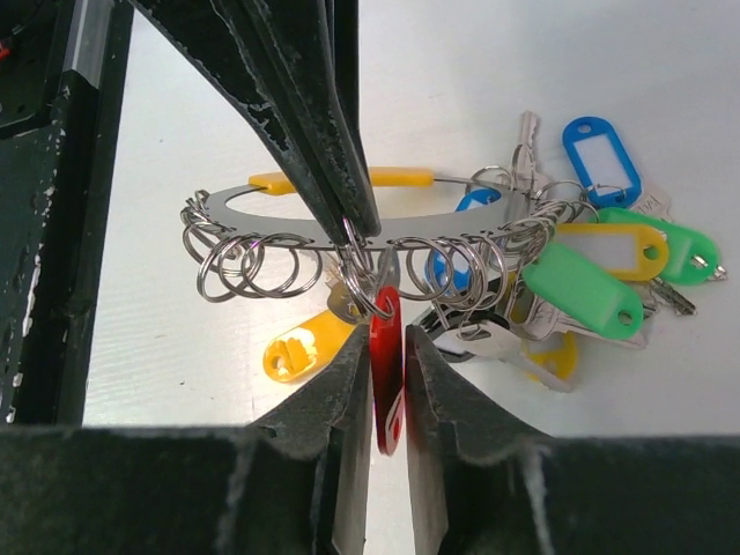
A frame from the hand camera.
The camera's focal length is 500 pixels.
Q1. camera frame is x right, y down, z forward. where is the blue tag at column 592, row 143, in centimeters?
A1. 8.7, -5.9, 21.8

